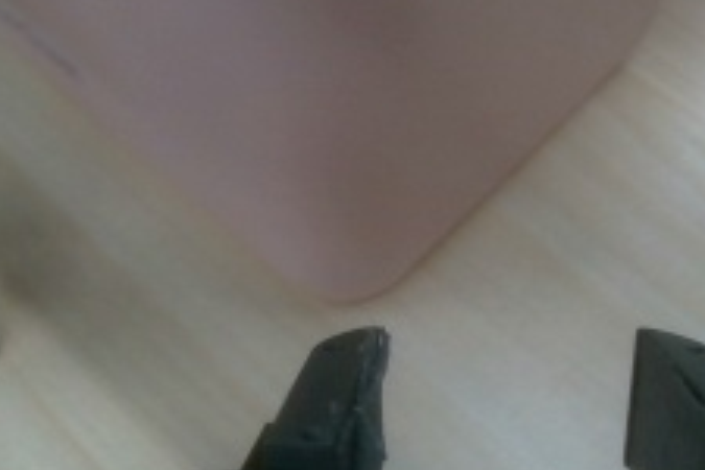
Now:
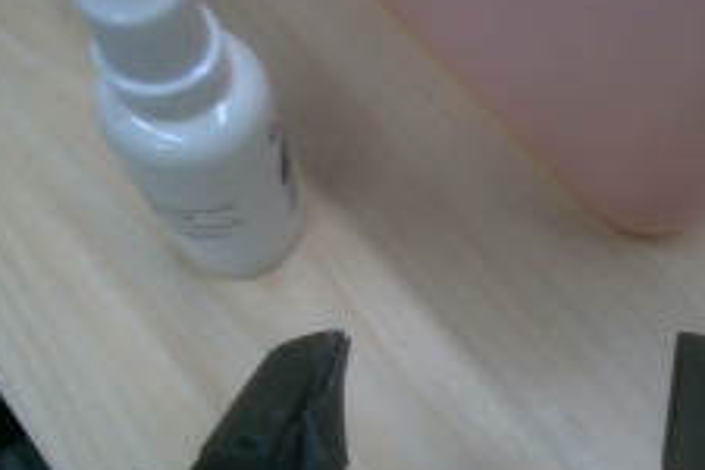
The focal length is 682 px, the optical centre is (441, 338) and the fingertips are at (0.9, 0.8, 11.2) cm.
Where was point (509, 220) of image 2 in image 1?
[213, 306]
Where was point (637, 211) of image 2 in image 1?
[329, 280]
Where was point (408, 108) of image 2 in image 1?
[111, 208]
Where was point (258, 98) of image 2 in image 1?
out of view
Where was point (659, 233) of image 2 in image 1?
[360, 298]
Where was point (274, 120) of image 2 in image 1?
out of view
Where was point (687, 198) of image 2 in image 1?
[377, 259]
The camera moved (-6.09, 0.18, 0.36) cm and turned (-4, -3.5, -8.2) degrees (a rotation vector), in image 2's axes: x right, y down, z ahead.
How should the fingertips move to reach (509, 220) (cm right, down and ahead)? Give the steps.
In image 1: (213, 306)
Lens distortion: small
With the camera's turn undone = (213, 306) rotated by (4, 3.5, 8.2) degrees = (267, 230)
Parallax in x = 267 - 509 = -242 px
Pixels from centre = 267 - 441 = -174 px
Depth = (focal length · move right - pixels from centre · move ahead) / parallax = (682 · (-6.09) - (-174) · 0.36) / (-242) = (-4153.38 - (-62.64)) / (-242) = -4090.74 / (-242) = 16.9 cm
Right of the camera = (x - centre x) · depth / focal length = (509 - 441) · 16.9 / 682 = 1.7 cm
Down from the camera = (y - centre y) · depth / focal length = (220 - 338) · 16.9 / 682 = -2.9 cm
Offset = (right, down, depth) - fingertips = (1.7, -2.9, 16.9) - (0.9, 0.8, 11.2) = (0.8, -3.7, 5.7) cm
Between the fingers? no
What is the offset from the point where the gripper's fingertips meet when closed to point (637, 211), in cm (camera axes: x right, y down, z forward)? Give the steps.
In image 1: (329, 280)
Lens distortion: small
With the camera's turn undone = (329, 280) rotated by (4, 3.5, 8.2) degrees = (383, 220)
Parallax in x = 383 - 637 = -254 px
Pixels from centre = 383 - 441 = -58 px
Depth = (focal length · move right - pixels from centre · move ahead) / parallax = (682 · (-6.09) - (-58) · 0.36) / (-254) = (-4153.38 - (-20.88)) / (-254) = -4132.5 / (-254) = 16.3 cm
Right of the camera = (x - centre x) · depth / focal length = (637 - 441) · 16.3 / 682 = 4.7 cm
Down from the camera = (y - centre y) · depth / focal length = (211 - 338) · 16.3 / 682 = -3.0 cm
Offset = (right, down, depth) - fingertips = (4.7, -3.0, 16.3) - (0.9, 0.8, 11.2) = (3.8, -3.8, 5.1) cm
Between the fingers? no
